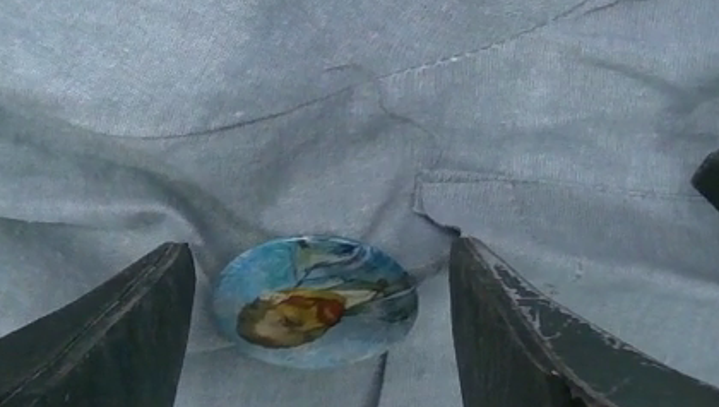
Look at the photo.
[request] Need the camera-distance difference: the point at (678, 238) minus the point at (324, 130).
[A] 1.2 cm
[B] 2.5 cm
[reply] [B] 2.5 cm
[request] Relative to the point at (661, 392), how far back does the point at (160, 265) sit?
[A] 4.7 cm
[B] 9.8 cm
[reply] [A] 4.7 cm
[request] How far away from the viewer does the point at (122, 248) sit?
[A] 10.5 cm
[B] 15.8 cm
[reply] [B] 15.8 cm
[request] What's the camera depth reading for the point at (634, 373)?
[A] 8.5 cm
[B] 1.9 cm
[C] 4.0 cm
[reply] [A] 8.5 cm
